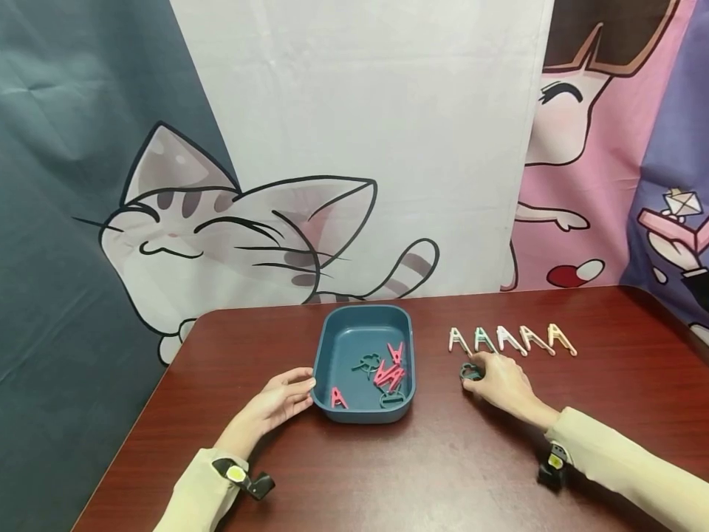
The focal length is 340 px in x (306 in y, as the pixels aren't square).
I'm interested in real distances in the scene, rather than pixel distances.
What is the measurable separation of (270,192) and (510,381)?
52.8 cm

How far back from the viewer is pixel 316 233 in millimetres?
689

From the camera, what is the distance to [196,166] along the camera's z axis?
0.599 metres

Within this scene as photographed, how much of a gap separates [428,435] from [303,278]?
0.416m

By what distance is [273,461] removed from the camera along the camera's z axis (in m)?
0.509

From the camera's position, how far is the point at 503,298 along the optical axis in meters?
0.765

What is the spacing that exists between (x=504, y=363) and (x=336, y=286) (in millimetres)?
390

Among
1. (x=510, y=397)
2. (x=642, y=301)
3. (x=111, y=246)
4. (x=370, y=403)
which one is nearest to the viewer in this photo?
(x=510, y=397)

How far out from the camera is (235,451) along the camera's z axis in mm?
453

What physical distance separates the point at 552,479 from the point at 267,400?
39.3 centimetres

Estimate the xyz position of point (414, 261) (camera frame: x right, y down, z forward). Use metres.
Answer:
(0.126, -0.010, 0.721)

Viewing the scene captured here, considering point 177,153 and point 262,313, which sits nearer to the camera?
point 177,153

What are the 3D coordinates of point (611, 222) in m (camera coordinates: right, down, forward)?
(0.491, -0.093, 0.651)

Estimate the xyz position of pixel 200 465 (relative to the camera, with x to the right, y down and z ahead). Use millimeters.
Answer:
(-189, 270, 423)

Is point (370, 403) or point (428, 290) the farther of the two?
point (428, 290)

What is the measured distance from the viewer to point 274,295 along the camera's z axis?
0.795 m

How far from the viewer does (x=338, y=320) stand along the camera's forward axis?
685 millimetres

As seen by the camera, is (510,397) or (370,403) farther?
(370,403)

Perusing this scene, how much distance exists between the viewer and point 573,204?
642 millimetres

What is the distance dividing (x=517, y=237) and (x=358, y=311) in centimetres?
36.1

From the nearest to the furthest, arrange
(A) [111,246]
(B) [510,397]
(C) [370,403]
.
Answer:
(B) [510,397]
(C) [370,403]
(A) [111,246]

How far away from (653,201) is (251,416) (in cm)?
76.9

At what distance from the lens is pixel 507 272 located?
736mm
